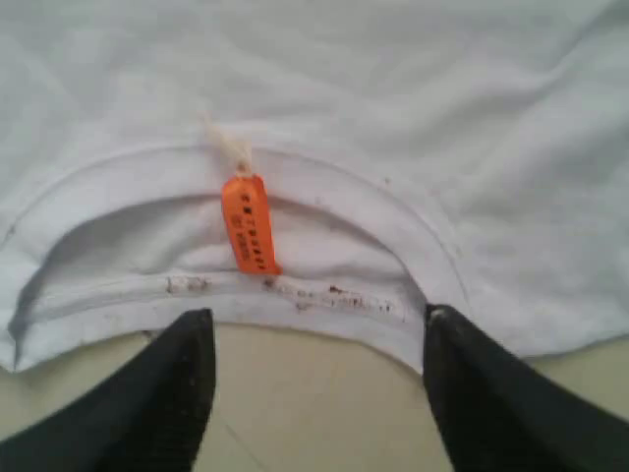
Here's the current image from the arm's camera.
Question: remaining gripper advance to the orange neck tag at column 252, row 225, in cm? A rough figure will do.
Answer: 6

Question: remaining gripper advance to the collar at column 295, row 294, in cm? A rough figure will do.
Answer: 8

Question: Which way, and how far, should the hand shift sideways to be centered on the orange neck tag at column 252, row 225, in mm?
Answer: left: 24

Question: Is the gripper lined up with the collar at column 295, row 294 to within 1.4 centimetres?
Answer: No.

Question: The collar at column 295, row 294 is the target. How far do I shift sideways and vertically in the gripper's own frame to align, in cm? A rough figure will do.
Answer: left: 1, down: 3

